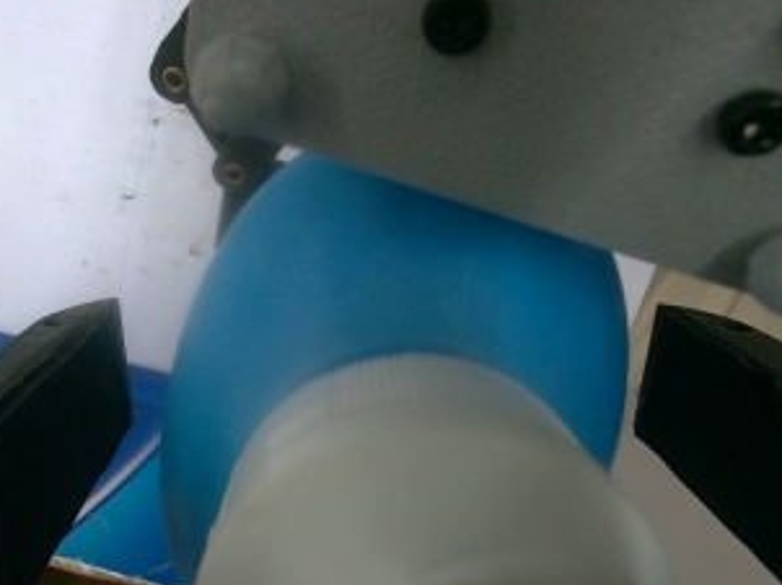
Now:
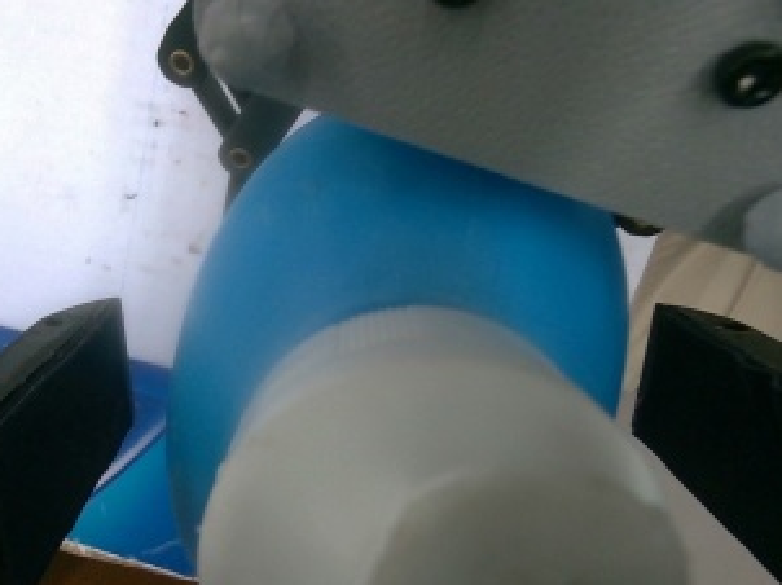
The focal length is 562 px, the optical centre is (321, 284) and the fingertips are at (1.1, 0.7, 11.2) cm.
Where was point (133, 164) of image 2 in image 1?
[131, 164]
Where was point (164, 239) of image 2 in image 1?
[163, 241]
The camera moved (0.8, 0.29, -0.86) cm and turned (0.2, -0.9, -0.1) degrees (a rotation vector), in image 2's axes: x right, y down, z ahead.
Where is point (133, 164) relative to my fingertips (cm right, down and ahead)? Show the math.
Same point in image 1: (131, 164)
Lens distortion: small
With the camera's turn undone = (131, 164) rotated by (-0.2, 0.9, 0.1) degrees = (141, 166)
Parallax in x = 141 − 133 = 8 px, too small to triangulate
Estimated depth ≈ 33.4 cm
Right of the camera = (x − centre x) × depth ÷ focal length = (133 − 321) × 33.4 ÷ 562 = -11.2 cm
Down from the camera = (y − centre y) × depth ÷ focal length = (164 − 284) × 33.4 ÷ 562 = -7.1 cm
Offset = (right, down, depth) − fingertips = (-11.2, -7.1, 33.4) − (1.1, 0.7, 11.2) = (-12.3, -7.8, 22.2) cm
Between the fingers? no
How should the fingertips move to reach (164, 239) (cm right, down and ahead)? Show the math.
Same point in image 1: (163, 241)
Lens distortion: small
With the camera's turn undone = (163, 241) rotated by (-0.2, 0.9, 0.1) degrees = (173, 243)
Parallax in x = 173 − 164 = 9 px, too small to triangulate
Estimated depth ≈ 34.2 cm
Right of the camera = (x − centre x) × depth ÷ focal length = (164 − 321) × 34.2 ÷ 562 = -9.6 cm
Down from the camera = (y − centre y) × depth ÷ focal length = (239 − 284) × 34.2 ÷ 562 = -2.7 cm
Offset = (right, down, depth) − fingertips = (-9.6, -2.7, 34.2) − (1.1, 0.7, 11.2) = (-10.7, -3.4, 23.0) cm
Between the fingers? no
